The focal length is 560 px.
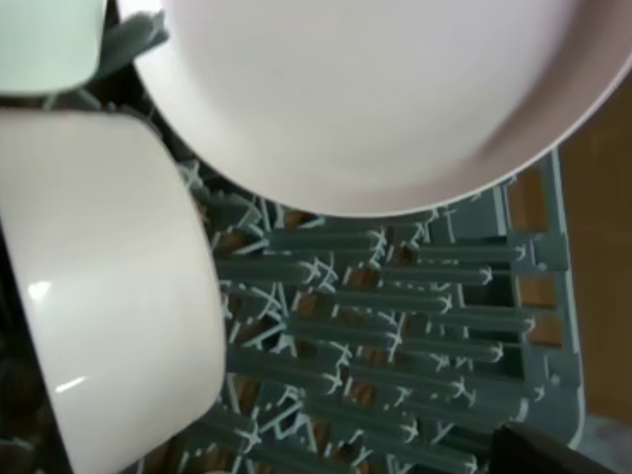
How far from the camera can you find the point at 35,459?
230 millimetres

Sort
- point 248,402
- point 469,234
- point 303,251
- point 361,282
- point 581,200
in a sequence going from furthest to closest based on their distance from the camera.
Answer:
point 581,200 > point 469,234 > point 361,282 > point 303,251 > point 248,402

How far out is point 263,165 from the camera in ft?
0.719

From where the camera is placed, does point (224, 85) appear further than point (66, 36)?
Yes

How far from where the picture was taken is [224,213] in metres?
0.299

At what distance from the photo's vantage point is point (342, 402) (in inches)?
13.80

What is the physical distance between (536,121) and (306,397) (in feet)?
0.729

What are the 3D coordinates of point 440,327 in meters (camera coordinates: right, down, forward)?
(0.095, 0.071, 0.457)

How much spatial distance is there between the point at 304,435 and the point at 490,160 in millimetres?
222

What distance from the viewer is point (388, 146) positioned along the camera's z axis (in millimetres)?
218

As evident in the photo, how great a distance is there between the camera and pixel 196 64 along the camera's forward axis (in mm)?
230

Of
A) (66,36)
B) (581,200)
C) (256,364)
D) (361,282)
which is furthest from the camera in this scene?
(581,200)

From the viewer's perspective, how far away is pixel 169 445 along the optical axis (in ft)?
0.955

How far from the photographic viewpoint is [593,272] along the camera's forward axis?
60.2 centimetres

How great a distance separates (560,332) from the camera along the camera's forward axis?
44.8cm

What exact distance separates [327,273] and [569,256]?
18.3 cm

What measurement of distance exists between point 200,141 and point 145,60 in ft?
0.127

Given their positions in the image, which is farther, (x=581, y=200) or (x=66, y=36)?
(x=581, y=200)

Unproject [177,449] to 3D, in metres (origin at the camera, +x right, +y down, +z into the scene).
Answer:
(-0.074, 0.114, 0.287)

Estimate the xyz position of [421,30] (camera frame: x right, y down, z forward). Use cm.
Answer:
(3.7, -7.4, 20.9)

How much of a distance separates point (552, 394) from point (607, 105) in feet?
0.883

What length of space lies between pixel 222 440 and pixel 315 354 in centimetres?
13.8
